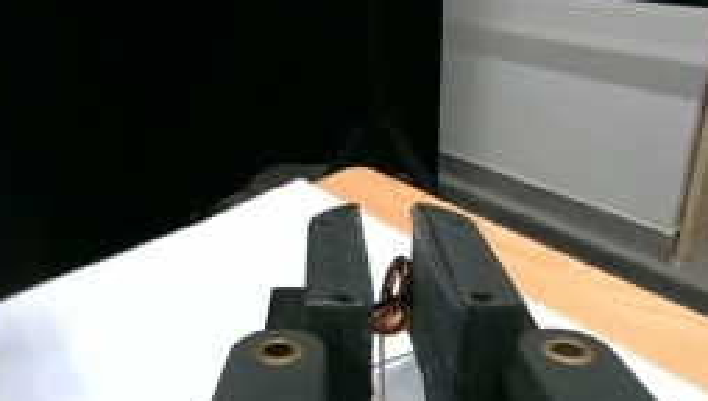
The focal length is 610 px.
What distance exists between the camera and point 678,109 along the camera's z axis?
1308mm

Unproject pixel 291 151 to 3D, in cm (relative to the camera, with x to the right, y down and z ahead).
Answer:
(-16.2, -12.4, 155.5)

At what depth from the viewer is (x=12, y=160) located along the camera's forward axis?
110.1cm

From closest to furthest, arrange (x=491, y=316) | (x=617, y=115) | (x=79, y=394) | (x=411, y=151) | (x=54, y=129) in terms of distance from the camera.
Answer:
(x=491, y=316) < (x=79, y=394) < (x=54, y=129) < (x=617, y=115) < (x=411, y=151)

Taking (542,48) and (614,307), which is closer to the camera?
(614,307)

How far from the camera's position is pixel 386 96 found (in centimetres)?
153.1

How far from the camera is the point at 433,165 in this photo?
161.3cm

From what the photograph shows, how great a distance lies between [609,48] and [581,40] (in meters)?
0.068

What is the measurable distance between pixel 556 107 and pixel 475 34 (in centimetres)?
29.3

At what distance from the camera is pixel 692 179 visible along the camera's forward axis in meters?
1.369

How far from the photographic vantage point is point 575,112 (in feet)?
4.862

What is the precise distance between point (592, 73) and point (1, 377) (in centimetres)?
134.0

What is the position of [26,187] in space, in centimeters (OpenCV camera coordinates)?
(-62.5, -2.4, 113.3)

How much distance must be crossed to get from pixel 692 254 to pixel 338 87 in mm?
963

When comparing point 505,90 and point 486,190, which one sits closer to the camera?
point 505,90

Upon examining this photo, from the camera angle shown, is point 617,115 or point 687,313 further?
point 617,115

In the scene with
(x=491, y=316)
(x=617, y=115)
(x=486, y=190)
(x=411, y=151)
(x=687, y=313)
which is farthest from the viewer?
(x=486, y=190)

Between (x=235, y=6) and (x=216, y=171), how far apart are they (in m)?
0.373

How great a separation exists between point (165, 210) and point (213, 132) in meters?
0.208

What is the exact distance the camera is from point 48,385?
0.418 m

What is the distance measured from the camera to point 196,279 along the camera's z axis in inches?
20.40

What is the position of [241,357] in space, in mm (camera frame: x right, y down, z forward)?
(-12, 17, 66)

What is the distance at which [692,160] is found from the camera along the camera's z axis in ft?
4.437
